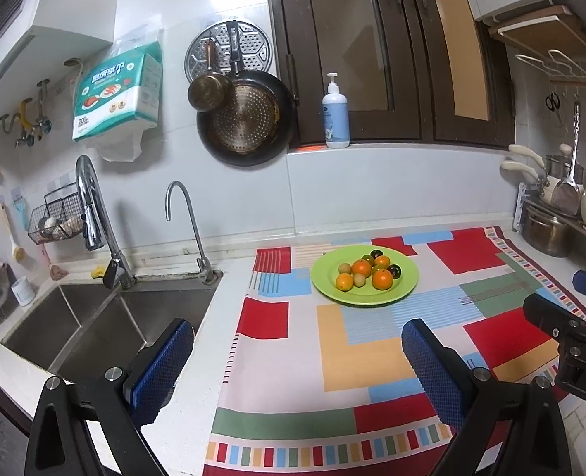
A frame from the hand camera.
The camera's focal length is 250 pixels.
- Seen from the camera, which is farther off, the steel double sink at 94,319 or the colourful patchwork cloth at 284,365? Answer in a sentence.
- The steel double sink, it's more distant.
- Is it the case that the green plate at 363,299 is closer to the camera than the soap bottle at 336,113? (Y/N)
- Y
- Estimate how far the soap bottle at 336,113 lies from the steel double sink at 94,319 in the physical scene. Report lengths in inches. A rough figure will do. Tell me briefly.
- Estimated: 31 inches.
- Depth estimate for point 444,203, please. Report lengths in inches. A rough figure will do. Tell me briefly.
- Close to 24 inches.
- What's the depth of point 449,251 in this frame? Report lengths in inches. A rough figure will do. Tell me briefly.
- About 22 inches from the camera.
